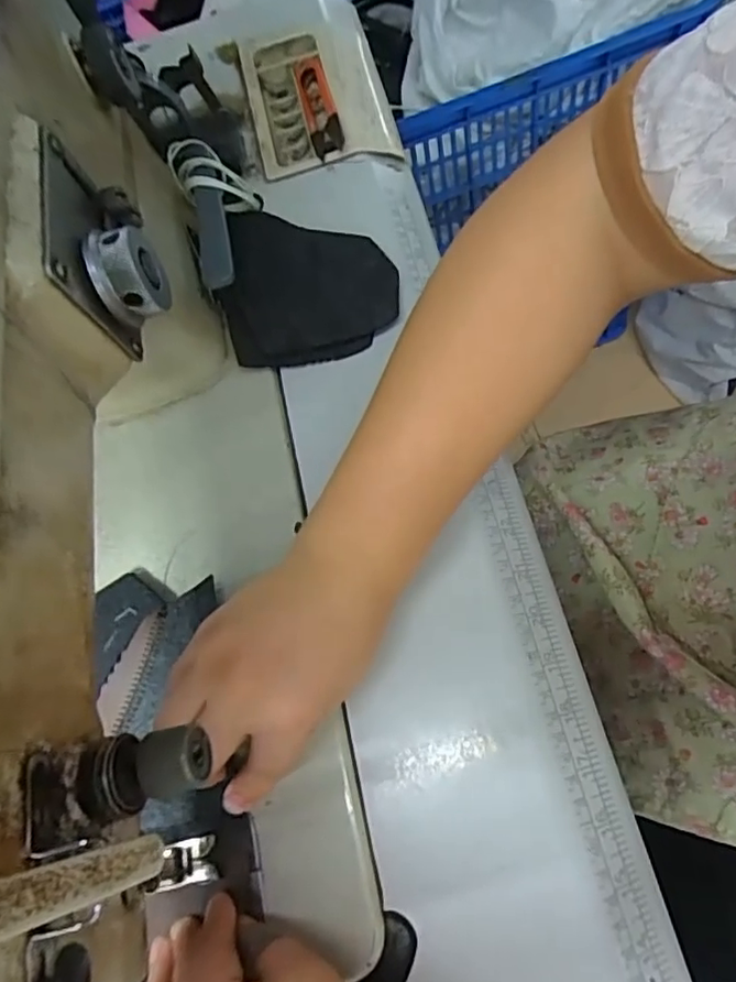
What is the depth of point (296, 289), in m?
0.394
